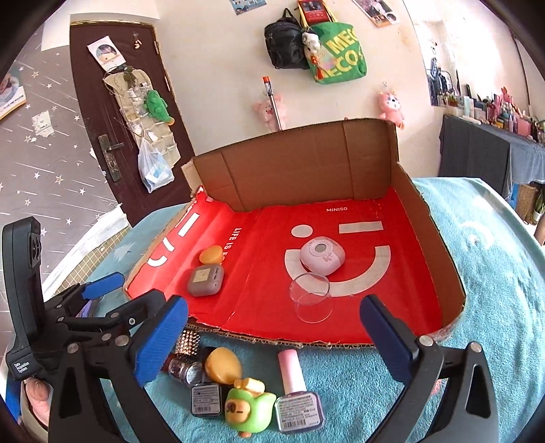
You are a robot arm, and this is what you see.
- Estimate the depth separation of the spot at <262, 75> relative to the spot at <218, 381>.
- 34.1 inches.
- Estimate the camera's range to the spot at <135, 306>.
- 4.7 inches.
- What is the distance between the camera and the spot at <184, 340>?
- 7.3 inches.
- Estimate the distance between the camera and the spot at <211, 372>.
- 5.8 inches.
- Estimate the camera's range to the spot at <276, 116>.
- 42.9 inches.
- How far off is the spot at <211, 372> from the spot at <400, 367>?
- 6.0 inches.
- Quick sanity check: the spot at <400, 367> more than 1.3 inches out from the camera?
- Yes.
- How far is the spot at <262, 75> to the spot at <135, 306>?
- 54.3 inches.
